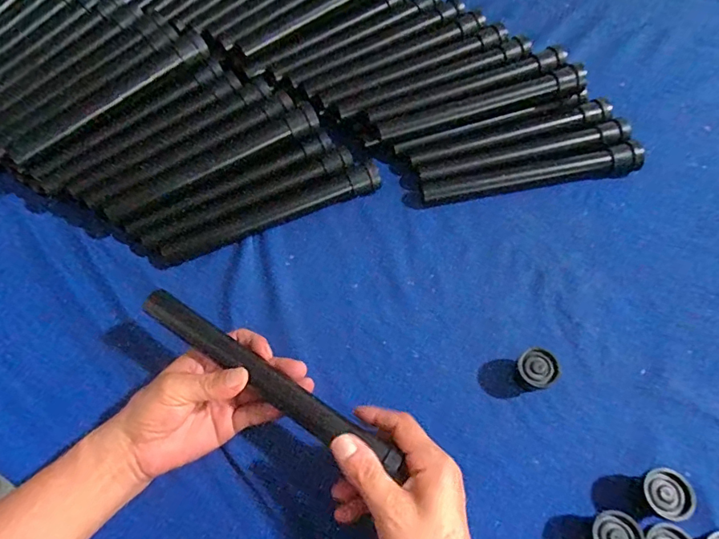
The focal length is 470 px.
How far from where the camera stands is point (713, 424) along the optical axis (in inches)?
15.71

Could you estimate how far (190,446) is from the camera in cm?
38.2

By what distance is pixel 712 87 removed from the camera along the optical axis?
0.582m

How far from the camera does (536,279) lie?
47.2 cm

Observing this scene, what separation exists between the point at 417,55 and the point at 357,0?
4.75 inches

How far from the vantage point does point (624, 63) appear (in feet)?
1.991

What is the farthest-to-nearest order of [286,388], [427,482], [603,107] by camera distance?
1. [603,107]
2. [286,388]
3. [427,482]

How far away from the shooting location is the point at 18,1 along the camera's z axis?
60.4cm

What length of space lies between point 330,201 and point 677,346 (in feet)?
1.220

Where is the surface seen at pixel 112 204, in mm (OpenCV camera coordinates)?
(-269, -70, 507)

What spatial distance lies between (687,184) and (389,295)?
0.359m

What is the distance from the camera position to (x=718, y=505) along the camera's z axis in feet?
1.210

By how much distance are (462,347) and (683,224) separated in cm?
27.9

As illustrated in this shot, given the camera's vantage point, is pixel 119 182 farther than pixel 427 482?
Yes

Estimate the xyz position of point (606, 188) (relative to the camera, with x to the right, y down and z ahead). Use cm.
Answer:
(27.5, -9.1, 51.7)

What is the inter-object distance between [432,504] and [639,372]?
0.793 ft

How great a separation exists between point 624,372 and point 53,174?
2.031ft

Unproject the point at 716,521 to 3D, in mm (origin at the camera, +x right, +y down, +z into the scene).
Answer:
(278, 197, 362)

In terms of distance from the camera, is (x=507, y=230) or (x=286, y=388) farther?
(x=507, y=230)

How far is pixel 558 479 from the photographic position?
38.5 cm

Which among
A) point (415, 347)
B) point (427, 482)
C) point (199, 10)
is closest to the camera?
point (427, 482)

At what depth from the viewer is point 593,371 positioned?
1.390 ft

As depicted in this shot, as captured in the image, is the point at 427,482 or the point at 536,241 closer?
the point at 427,482
